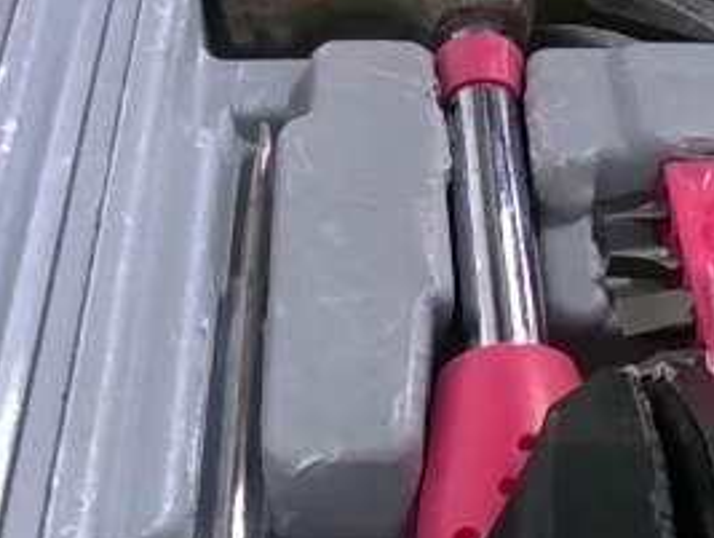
1. How far from the camera would you say pixel (354, 36) is?
14.9 cm.
2. What is the direct line distance between pixel (290, 167) and pixel (669, 236)?
4.5 cm.
3. I want to know how far pixel (255, 499) is from the camera.
10.4 cm.
